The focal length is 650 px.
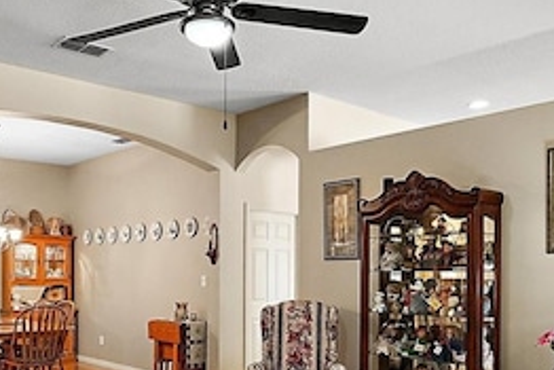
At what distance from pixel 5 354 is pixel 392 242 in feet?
13.5

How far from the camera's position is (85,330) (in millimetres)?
9010

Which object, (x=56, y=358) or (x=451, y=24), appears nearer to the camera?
(x=451, y=24)

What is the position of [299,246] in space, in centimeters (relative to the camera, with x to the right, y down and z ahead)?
(20, 60, 619)

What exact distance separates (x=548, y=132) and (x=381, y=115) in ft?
8.07

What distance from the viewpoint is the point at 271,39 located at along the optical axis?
482cm

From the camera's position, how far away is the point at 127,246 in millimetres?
8454

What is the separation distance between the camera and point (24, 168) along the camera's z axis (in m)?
9.27

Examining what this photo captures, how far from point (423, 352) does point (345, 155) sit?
193 centimetres

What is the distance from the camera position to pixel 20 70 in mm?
5349

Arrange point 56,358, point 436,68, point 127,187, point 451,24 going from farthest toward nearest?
point 127,187
point 56,358
point 436,68
point 451,24

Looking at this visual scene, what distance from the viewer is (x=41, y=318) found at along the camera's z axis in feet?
20.6

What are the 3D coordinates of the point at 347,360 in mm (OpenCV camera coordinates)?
(616, 1550, 5620)

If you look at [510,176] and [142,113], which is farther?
[142,113]

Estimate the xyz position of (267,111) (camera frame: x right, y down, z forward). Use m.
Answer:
(-0.11, -0.69, 6.61)

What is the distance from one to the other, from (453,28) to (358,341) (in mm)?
2565

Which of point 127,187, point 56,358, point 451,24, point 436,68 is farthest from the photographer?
point 127,187

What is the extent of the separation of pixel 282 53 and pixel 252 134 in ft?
5.65

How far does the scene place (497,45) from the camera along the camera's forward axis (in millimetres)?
4954

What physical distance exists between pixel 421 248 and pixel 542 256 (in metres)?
0.81

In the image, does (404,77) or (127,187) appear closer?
(404,77)

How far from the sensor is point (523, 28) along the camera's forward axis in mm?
4644

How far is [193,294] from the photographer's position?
7246 millimetres
